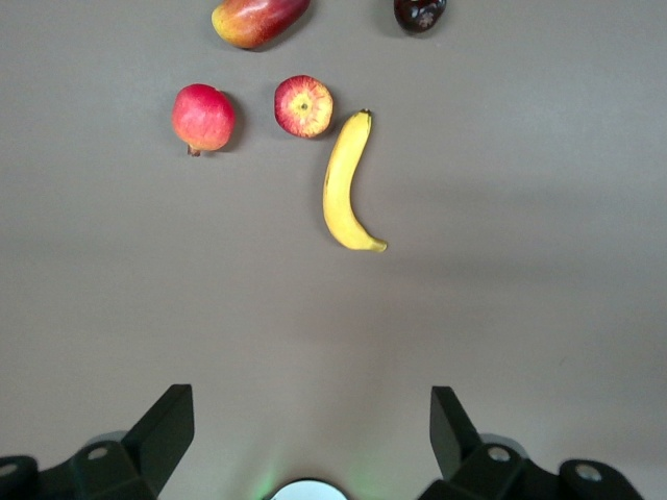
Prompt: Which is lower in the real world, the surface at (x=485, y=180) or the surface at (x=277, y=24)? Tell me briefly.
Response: The surface at (x=485, y=180) is lower.

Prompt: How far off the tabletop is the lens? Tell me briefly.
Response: It's 56.8 cm up.

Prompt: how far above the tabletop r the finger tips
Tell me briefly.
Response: I'd estimate 42.7 cm.

